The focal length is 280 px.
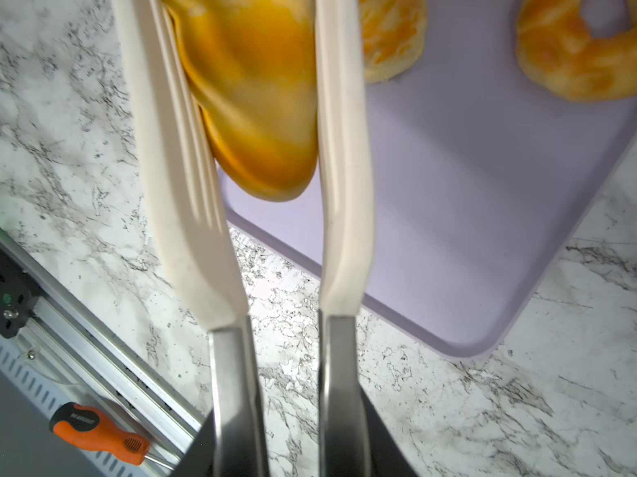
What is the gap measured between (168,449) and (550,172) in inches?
16.92

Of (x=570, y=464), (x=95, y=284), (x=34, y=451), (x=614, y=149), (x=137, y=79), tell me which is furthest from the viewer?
(x=34, y=451)

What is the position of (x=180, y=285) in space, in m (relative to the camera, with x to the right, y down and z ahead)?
(-0.029, 0.009, 0.055)

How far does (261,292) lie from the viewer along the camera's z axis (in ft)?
0.856

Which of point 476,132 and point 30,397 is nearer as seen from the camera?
point 476,132

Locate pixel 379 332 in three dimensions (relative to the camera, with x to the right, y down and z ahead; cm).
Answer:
(5.3, 7.8, 25.1)

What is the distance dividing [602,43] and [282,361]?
33.1 cm

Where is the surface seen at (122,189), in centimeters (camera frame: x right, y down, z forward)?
(-20.4, -4.8, 27.0)

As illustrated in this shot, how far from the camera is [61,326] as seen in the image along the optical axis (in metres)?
0.293

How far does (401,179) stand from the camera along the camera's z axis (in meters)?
0.236

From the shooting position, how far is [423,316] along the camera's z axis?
243 millimetres

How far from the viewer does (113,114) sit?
266mm

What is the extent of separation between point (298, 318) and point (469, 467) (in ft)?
0.617

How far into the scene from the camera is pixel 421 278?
0.790ft

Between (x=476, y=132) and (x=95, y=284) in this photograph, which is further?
(x=95, y=284)

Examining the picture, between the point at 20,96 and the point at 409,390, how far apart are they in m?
0.494

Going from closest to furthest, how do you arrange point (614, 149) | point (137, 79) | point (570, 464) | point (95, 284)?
point (137, 79) < point (614, 149) < point (570, 464) < point (95, 284)

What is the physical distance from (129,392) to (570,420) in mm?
410

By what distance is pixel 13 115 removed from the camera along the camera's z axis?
0.916 feet

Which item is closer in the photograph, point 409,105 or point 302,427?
point 409,105

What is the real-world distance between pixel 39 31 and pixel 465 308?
1.633ft

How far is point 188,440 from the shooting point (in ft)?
0.928

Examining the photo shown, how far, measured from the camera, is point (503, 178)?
22.8 cm
